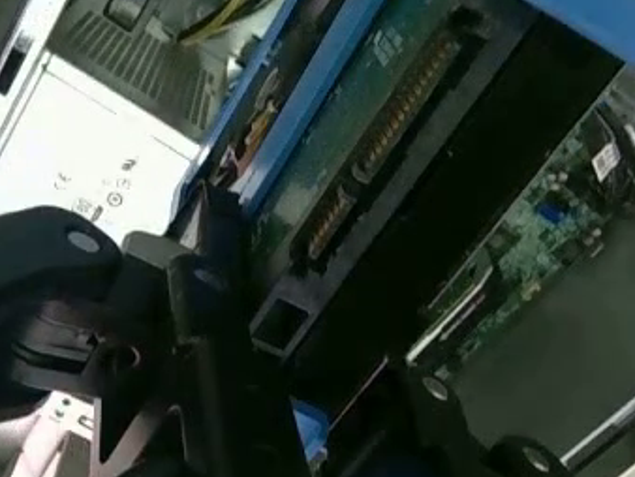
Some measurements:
Of the two, the surface at (x=111, y=169) and the surface at (x=0, y=397), the one nearest the camera is the surface at (x=0, y=397).
In camera coordinates, the surface at (x=322, y=307) has a depth of 11.8 centimetres.
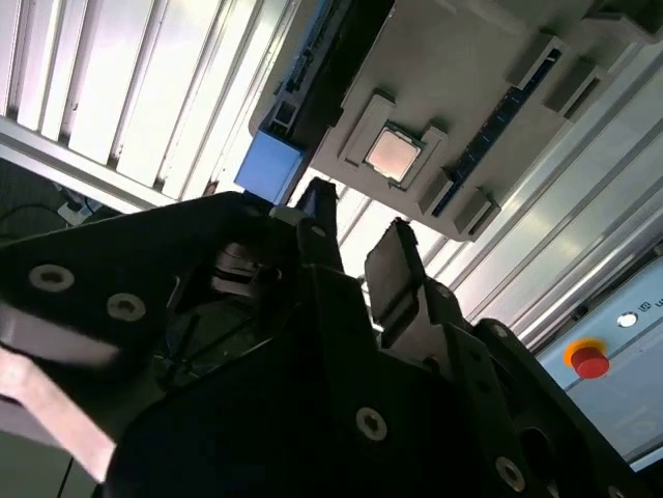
Of the two, the surface at (x=484, y=129) and the surface at (x=561, y=268), the one nearest the camera is the surface at (x=484, y=129).
In camera coordinates, the surface at (x=633, y=448) has a depth of 46.9 centimetres.
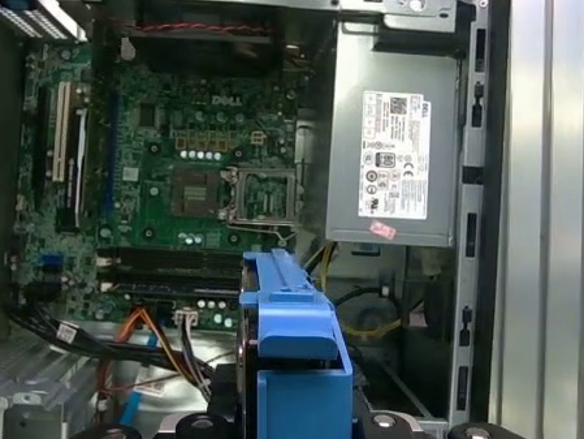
Of the two, the surface at (x=180, y=236) and the surface at (x=410, y=162), the one nearest the camera is the surface at (x=410, y=162).
In camera coordinates, the surface at (x=481, y=358) has a depth of 31.9 centimetres.
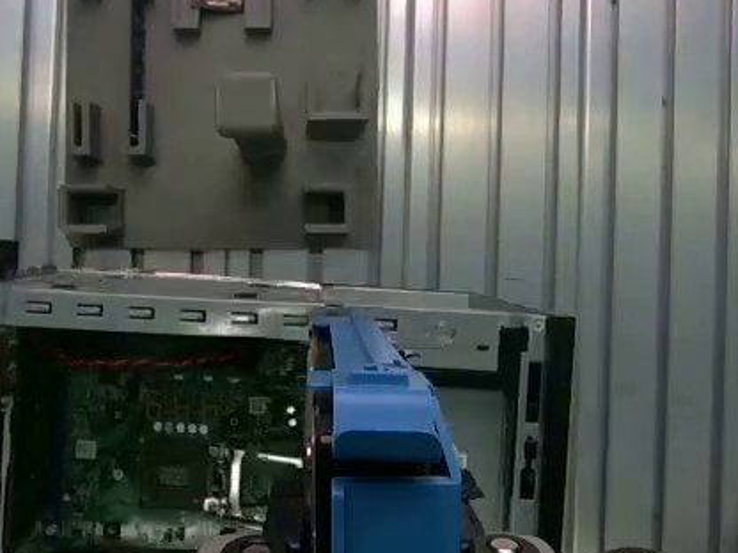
Of the two, the surface at (x=281, y=546) and the surface at (x=414, y=247), the one nearest the camera is the surface at (x=281, y=546).
In camera coordinates, the surface at (x=313, y=272) has a depth of 47.4 centimetres.
